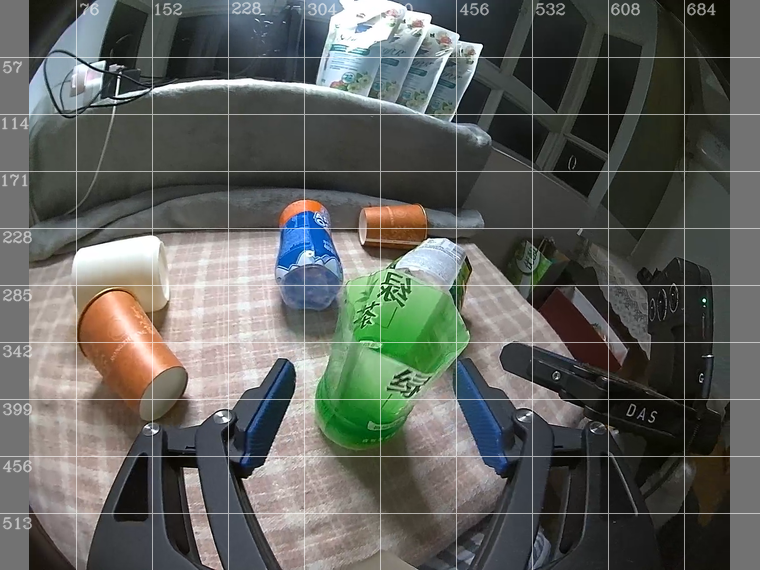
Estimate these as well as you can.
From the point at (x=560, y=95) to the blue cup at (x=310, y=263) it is 201.1 cm.
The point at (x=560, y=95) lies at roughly 109.5 cm from the camera.
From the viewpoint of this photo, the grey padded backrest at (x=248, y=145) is 29.0 cm away.
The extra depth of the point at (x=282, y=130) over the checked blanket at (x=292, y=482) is 15.4 cm.
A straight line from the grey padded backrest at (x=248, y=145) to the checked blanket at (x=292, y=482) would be 37.1 cm long.
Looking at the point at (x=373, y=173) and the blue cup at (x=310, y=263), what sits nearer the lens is the blue cup at (x=310, y=263).
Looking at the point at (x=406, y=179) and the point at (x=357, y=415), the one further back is the point at (x=406, y=179).
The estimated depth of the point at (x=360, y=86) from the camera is 37.3 cm.
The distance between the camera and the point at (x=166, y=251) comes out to 25.7 cm.
